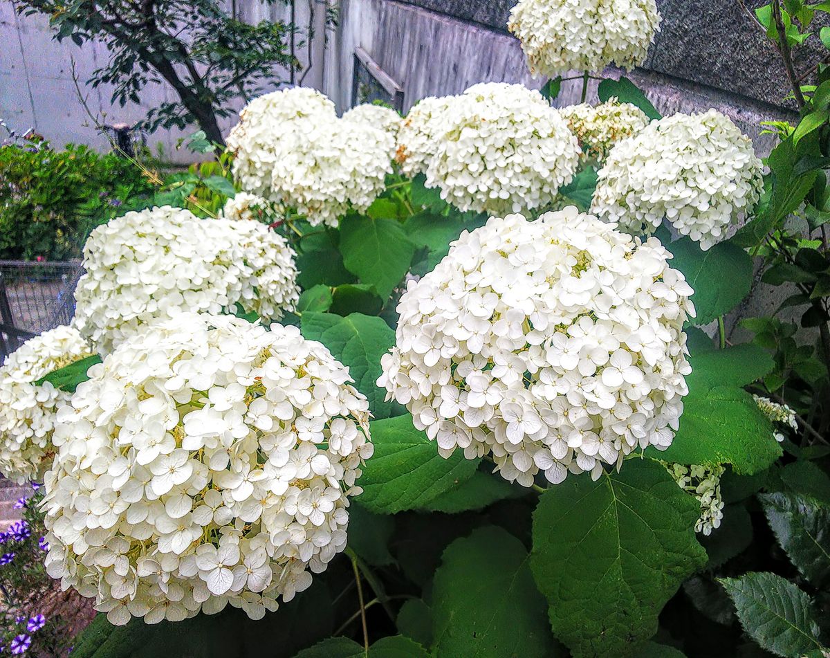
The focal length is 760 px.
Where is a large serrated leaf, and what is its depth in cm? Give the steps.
Pixel: (407, 468)
Edges: (362, 471), (477, 463)
Apparent size = sqrt((477 - 362)^2 + (471 - 463)^2) = 115 px
Physical size: about 7.5 cm
Distance from the camera = focal length * physical size / apparent size = 760 * 7.5 / 115 = 49.6 cm
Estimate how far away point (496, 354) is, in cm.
42.4
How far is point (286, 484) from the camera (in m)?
0.407
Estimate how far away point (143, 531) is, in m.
0.396
